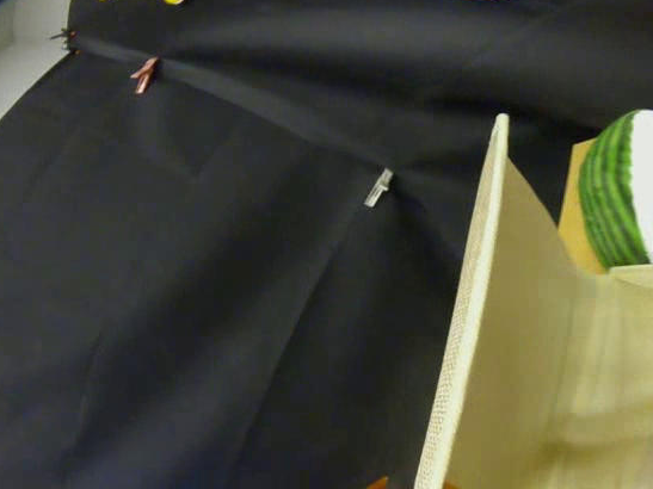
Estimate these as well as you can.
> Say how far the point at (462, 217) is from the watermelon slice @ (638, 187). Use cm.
About 70.1 cm.
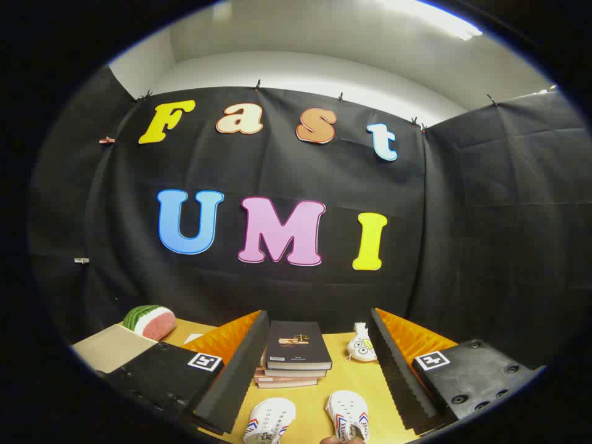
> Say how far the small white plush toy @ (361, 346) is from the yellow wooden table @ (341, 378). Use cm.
About 15.0 cm.
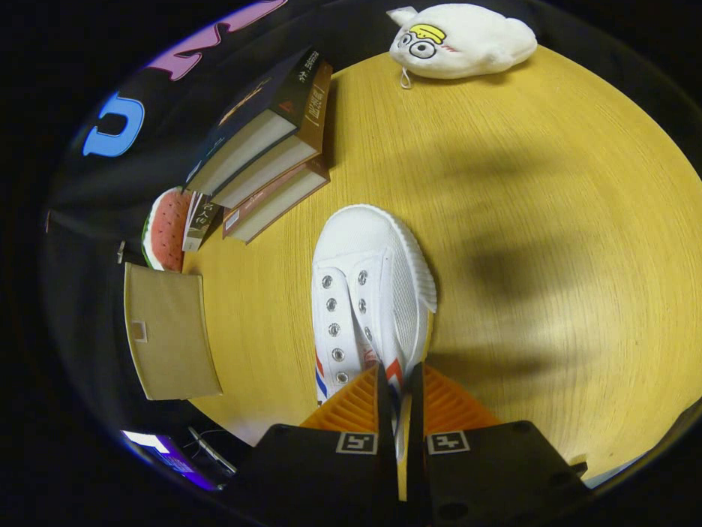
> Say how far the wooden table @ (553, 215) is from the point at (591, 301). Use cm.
About 7.6 cm.
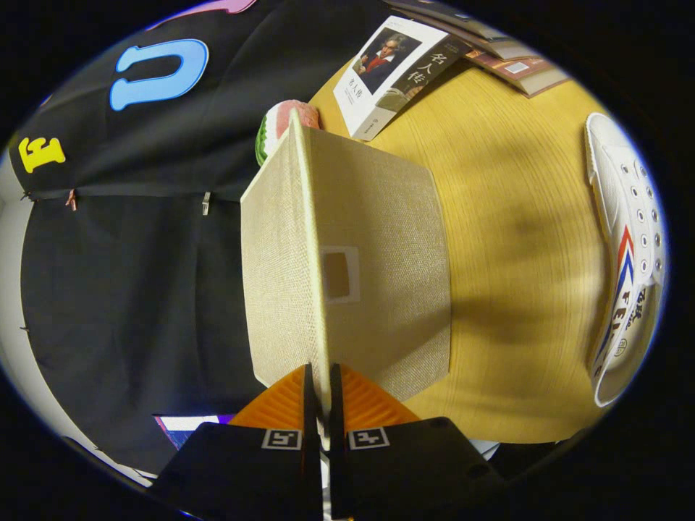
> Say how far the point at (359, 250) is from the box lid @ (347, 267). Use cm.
About 1.8 cm.
